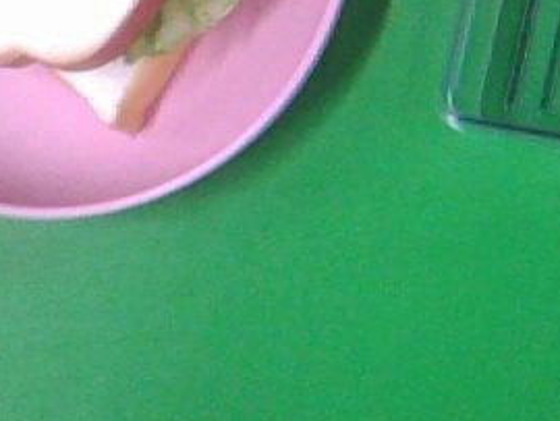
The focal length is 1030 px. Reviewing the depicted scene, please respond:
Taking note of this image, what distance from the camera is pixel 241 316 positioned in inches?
14.10

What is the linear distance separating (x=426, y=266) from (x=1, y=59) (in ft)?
0.491

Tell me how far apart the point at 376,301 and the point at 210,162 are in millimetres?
72

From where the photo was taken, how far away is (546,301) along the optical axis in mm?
330

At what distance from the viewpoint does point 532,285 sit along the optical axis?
33.2 cm

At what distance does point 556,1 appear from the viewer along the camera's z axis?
335 mm

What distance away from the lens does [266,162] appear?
35.9 cm

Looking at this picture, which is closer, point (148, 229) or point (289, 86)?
point (289, 86)

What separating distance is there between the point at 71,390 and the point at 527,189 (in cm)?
17.4

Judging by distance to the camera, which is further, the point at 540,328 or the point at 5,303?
the point at 5,303

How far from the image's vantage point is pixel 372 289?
0.346 m

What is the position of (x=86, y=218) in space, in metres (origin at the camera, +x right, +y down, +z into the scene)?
(-0.068, 0.003, 0.375)

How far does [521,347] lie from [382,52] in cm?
10.9

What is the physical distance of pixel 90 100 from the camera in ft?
1.159

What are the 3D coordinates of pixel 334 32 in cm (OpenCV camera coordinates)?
(1.9, -6.0, 35.5)

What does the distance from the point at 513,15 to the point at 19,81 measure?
0.172 meters

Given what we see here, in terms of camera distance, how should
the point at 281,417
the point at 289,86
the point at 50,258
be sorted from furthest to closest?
the point at 50,258 > the point at 281,417 > the point at 289,86

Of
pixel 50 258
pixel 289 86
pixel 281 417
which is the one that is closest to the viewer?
pixel 289 86

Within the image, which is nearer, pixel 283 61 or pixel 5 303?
pixel 283 61

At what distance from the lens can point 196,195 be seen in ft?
1.198

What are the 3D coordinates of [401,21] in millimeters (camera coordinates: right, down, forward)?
(41, -63, 349)

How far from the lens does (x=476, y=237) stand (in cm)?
33.8

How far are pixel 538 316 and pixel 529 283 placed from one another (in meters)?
0.011
